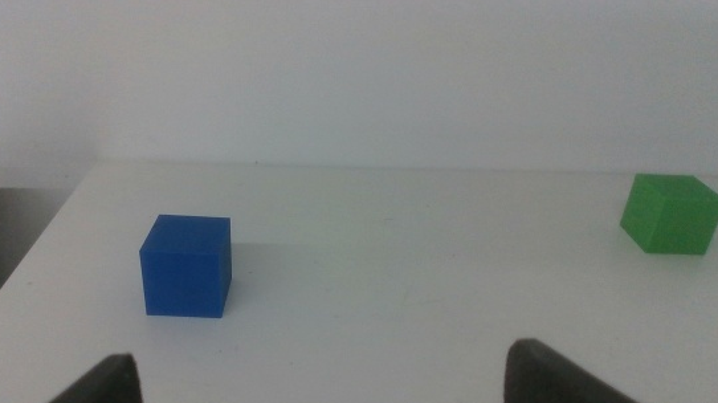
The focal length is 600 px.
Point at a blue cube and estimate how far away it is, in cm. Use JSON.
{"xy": [186, 265], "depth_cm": 38.7}
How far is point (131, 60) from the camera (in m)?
0.601
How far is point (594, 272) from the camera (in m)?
0.477
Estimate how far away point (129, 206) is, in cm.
56.7
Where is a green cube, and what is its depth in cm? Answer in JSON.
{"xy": [672, 212], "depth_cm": 48.0}
